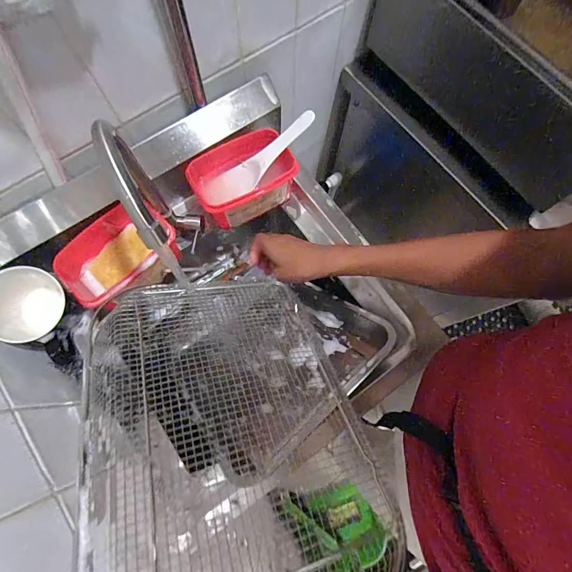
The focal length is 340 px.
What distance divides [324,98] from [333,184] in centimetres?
23.5

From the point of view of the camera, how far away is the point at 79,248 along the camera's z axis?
495mm

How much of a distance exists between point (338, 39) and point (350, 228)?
35.1 cm

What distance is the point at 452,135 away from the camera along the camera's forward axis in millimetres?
605

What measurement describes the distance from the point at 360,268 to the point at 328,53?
469 millimetres

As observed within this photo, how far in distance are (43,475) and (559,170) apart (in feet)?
2.59

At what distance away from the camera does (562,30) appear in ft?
1.88

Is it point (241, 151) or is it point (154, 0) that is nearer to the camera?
point (154, 0)

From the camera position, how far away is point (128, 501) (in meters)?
0.24

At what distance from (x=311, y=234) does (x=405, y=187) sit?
442 mm

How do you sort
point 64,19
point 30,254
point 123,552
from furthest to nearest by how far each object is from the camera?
point 30,254 → point 64,19 → point 123,552

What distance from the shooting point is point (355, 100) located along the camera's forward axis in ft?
2.37

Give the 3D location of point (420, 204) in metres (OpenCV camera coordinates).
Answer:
(0.362, -0.221, 0.909)

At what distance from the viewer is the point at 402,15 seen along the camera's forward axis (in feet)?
1.95

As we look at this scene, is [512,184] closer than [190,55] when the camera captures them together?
No

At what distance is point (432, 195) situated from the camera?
88.8 cm

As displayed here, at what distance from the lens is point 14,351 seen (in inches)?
17.38

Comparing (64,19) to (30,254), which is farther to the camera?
(30,254)

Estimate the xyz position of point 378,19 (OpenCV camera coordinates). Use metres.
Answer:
(0.165, -0.473, 0.598)

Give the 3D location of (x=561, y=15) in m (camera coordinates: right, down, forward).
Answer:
(0.453, -0.444, 0.553)

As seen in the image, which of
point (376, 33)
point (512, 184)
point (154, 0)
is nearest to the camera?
point (154, 0)

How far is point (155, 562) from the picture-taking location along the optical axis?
8.58 inches

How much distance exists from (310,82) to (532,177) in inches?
17.18
